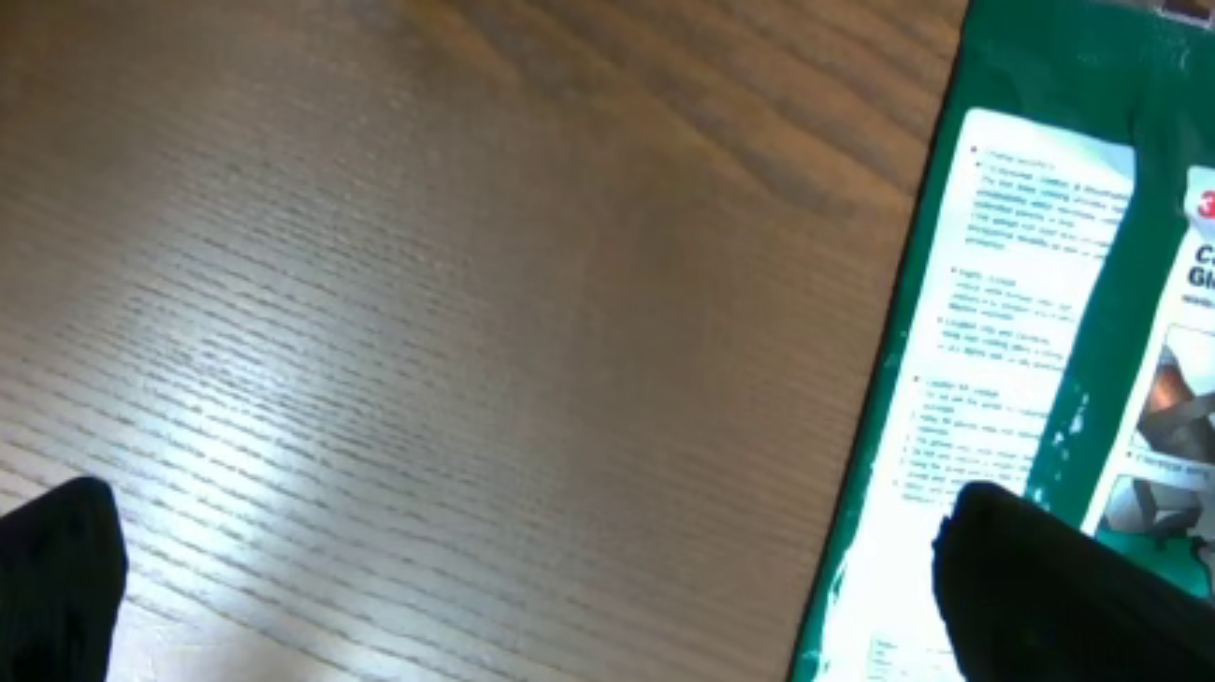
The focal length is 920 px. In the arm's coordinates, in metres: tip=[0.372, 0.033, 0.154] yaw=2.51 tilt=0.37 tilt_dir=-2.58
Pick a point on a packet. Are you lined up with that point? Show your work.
Packet: at (1163, 141)
Going straight down, the gripper lands at: (437, 266)
Error right in the image ≈ 0.217 m
Error up in the image ≈ 0.036 m
Image right, in the arm's axes = (cos(yaw), sin(yaw)) = (cos(2.51), sin(2.51)) = (-0.807, 0.590)
Image up, in the arm's axes = (-sin(yaw), cos(yaw)) = (-0.590, -0.807)
Move = error right × image right + error up × image up = 0.217 × (-0.807, 0.590) + 0.036 × (-0.590, -0.807) = (-0.196, 0.099) m
Goal = tip + move = (0.372, 0.033) + (-0.196, 0.099) = (0.176, 0.132) m
Distance to move = √((-0.196)² + 0.099²) = 0.220 m
Lined up (within 0.02 m)? 0.220 ≥ 0.02, so no
